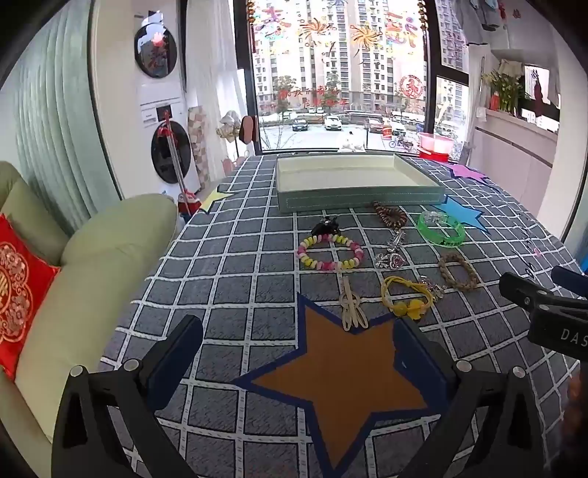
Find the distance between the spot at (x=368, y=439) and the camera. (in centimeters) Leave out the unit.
10.4
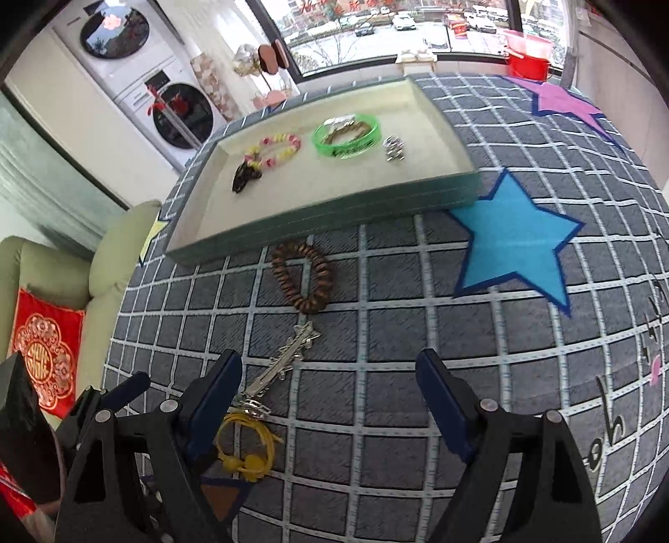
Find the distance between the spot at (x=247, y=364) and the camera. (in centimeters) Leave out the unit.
17.5
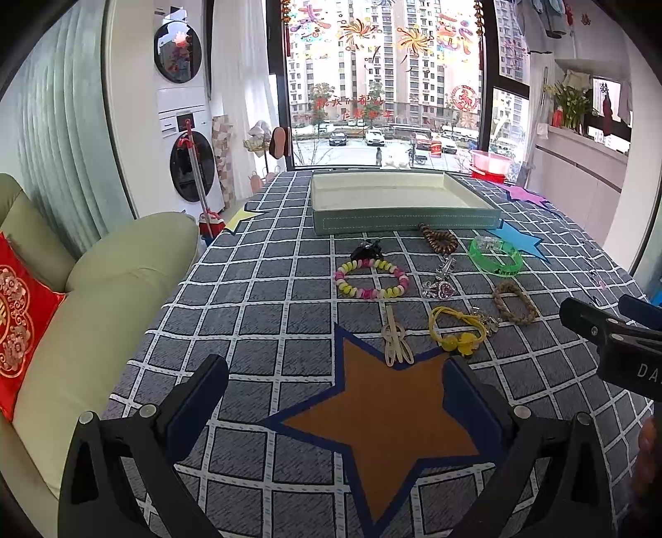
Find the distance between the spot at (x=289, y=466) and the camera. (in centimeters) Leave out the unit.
12.2
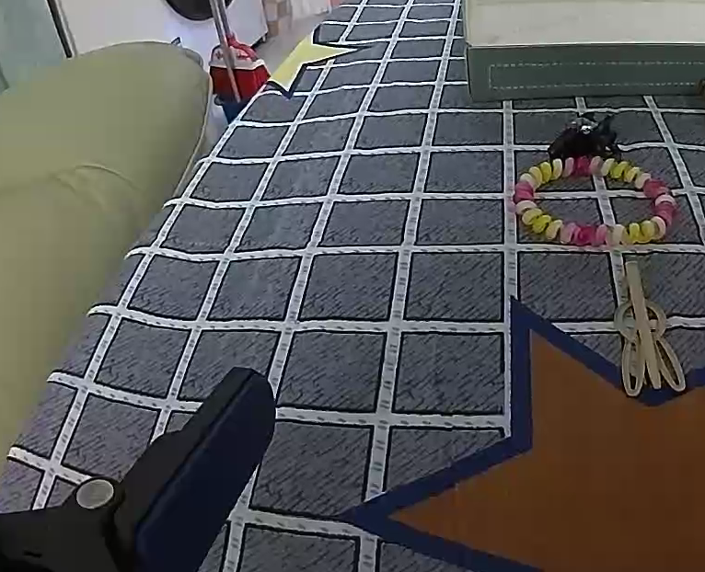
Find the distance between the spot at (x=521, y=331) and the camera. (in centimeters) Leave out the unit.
19.7
